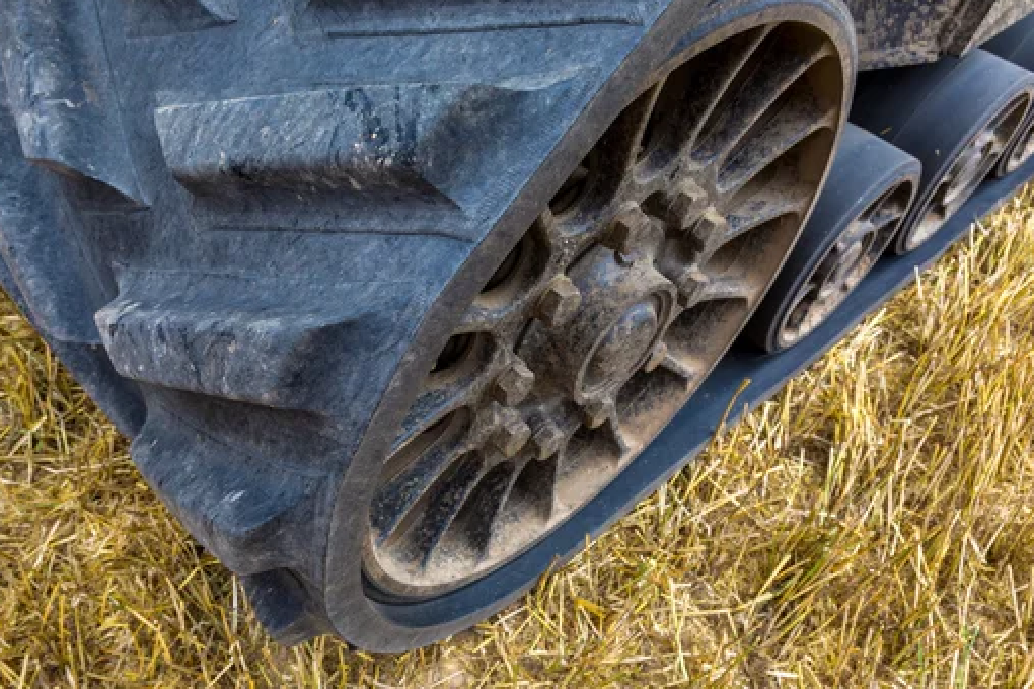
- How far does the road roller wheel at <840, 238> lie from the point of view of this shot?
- around 6.7 ft
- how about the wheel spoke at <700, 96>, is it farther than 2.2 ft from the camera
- yes
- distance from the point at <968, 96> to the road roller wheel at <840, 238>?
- around 1.0 ft
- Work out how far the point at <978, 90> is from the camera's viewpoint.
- around 7.0 ft
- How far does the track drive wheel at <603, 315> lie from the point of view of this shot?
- around 5.4 ft
